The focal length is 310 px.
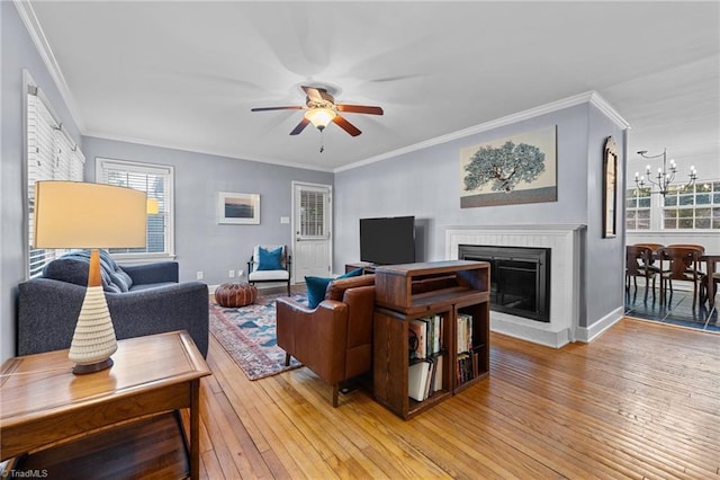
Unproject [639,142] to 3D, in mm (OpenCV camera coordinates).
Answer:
(4391, -1528, 4938)

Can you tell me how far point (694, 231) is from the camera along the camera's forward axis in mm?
5801

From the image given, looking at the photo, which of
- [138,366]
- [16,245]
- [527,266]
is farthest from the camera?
[527,266]

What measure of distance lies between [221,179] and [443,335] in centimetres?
482

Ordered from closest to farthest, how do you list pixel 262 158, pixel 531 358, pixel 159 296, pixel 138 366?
pixel 138 366 < pixel 159 296 < pixel 531 358 < pixel 262 158

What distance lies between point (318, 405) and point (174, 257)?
163 inches

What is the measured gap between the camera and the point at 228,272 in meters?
5.63

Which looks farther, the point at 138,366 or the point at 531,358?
the point at 531,358

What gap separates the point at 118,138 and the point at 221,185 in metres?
1.52

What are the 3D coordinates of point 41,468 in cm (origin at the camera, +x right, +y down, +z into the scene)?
(-137, 98, 135)

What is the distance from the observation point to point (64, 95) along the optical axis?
3.17 meters

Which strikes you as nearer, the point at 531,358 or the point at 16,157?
the point at 16,157

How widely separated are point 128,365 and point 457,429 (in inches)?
68.3

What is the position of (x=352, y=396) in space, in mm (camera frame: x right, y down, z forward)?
(-51, 1091, 2201)

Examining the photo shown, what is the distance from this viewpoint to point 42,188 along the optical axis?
122 centimetres

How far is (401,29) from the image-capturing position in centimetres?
216

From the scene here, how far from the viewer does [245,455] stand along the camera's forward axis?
1.62 metres

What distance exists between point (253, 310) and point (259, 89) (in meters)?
2.76

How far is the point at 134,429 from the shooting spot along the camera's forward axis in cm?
166

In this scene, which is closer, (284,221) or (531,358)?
(531,358)

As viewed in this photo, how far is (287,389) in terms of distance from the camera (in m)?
2.28

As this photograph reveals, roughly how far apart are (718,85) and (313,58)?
380 centimetres

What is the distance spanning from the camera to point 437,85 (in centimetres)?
297
